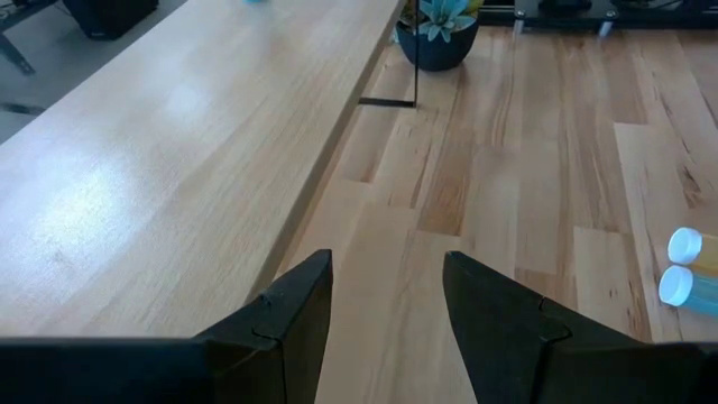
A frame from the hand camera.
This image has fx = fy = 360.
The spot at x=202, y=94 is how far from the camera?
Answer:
About 8.8 in
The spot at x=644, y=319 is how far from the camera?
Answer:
About 9.7 in
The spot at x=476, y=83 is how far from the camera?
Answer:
About 17.4 in
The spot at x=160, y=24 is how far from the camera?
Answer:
About 12.0 in
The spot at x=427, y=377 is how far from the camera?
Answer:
About 9.4 in
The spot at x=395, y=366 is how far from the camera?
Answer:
About 9.7 in
